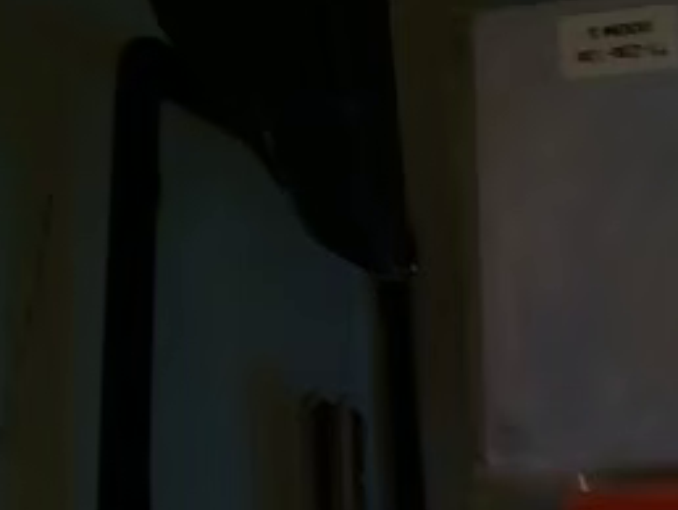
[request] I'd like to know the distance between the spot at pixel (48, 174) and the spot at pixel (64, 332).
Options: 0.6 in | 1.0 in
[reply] 1.0 in
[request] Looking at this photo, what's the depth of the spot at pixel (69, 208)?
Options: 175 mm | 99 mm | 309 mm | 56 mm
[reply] 175 mm
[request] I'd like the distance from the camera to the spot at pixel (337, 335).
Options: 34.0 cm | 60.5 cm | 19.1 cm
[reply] 19.1 cm
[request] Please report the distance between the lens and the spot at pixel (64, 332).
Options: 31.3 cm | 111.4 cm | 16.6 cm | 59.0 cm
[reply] 16.6 cm
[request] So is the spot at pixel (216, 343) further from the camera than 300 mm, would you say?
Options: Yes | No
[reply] No
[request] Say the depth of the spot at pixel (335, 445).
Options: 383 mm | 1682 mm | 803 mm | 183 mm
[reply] 183 mm
